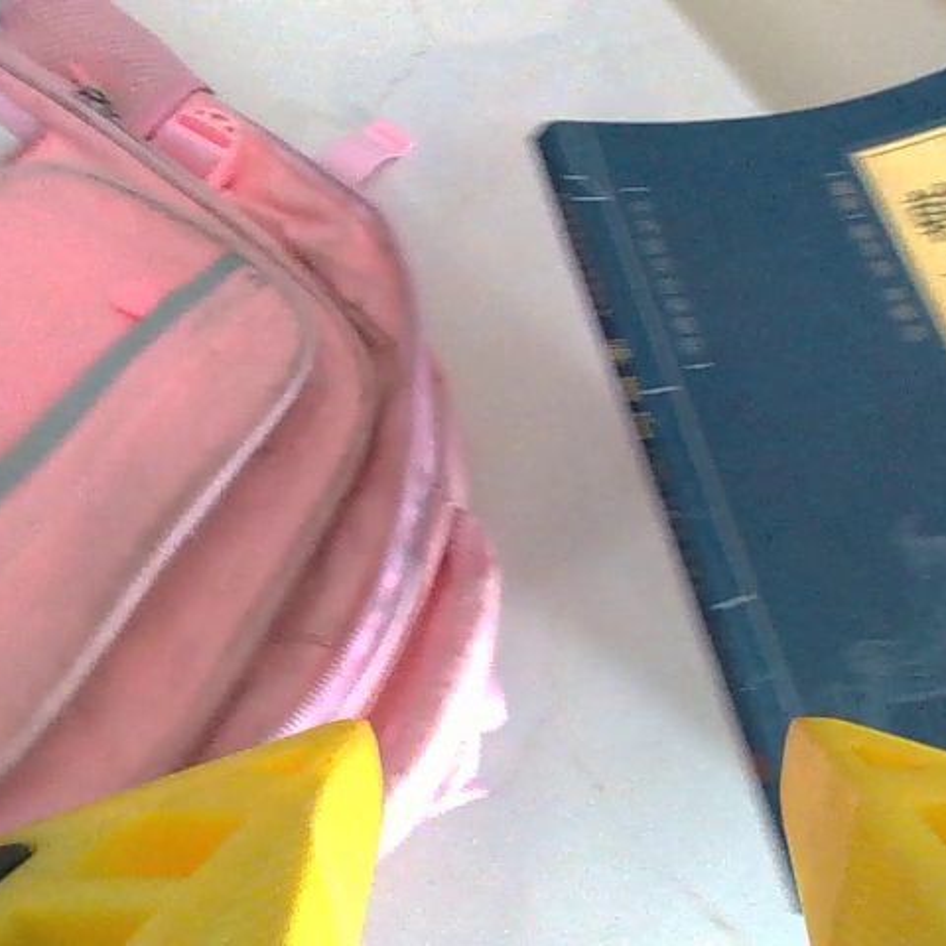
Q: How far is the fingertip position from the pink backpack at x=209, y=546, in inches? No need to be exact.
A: 8
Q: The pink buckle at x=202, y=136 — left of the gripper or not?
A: Yes.
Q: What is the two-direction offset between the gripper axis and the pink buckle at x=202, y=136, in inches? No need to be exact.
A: left by 6, then up by 2
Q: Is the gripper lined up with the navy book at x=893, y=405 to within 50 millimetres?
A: No.
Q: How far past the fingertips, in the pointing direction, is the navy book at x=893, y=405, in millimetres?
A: 110
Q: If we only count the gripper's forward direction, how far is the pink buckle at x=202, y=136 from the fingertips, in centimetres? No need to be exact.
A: 29
